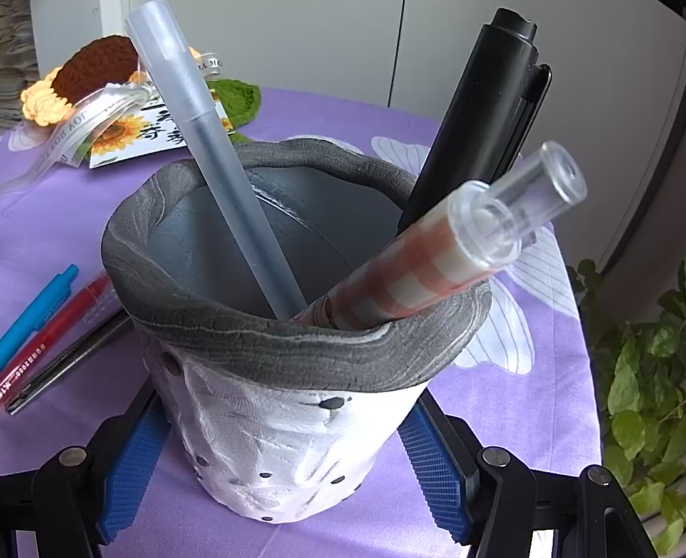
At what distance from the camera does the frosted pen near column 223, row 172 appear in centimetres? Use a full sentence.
Measured from the camera, the frosted pen near column 223, row 172 is 7.6cm away.
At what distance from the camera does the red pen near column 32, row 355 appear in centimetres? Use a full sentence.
Measured from the camera, the red pen near column 32, row 355 is 12.7cm away.
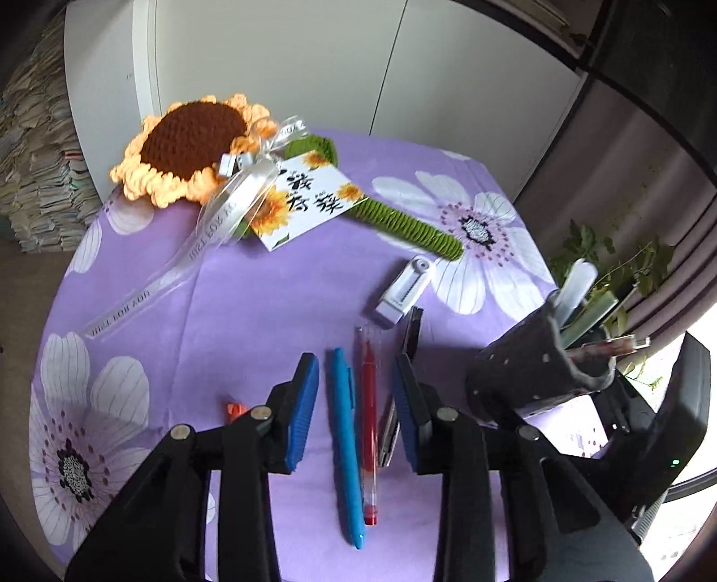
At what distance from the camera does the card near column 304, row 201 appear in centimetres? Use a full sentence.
Measured from the camera, the card near column 304, row 201 is 23.3cm away.
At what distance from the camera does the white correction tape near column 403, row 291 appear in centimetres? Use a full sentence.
Measured from the camera, the white correction tape near column 403, row 291 is 21.9cm away.
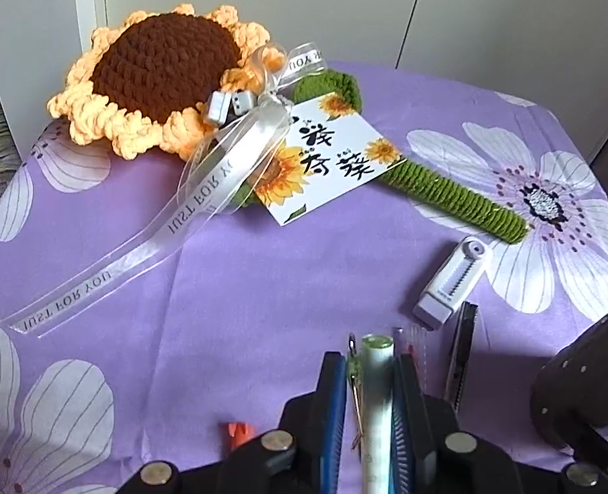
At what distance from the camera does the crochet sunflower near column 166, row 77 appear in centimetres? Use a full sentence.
Measured from the camera, the crochet sunflower near column 166, row 77 is 26.9cm away.
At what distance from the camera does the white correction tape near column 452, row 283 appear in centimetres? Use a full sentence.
Measured from the camera, the white correction tape near column 452, row 283 is 23.1cm away.
